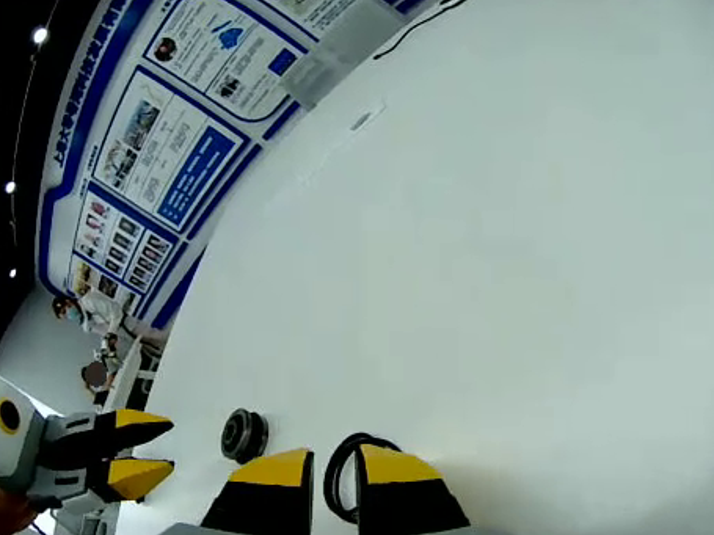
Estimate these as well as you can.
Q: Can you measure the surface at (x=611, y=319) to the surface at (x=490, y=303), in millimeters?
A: Straight line: 59 mm.
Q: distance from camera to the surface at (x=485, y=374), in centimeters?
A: Looks like 12.8 cm.
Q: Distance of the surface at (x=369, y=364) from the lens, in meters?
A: 0.183 m or so.
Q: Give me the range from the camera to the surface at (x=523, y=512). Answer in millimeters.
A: 80 mm, roughly.
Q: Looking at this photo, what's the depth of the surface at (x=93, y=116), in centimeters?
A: I'd estimate 178.5 cm.
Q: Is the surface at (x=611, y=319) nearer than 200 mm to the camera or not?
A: Yes.
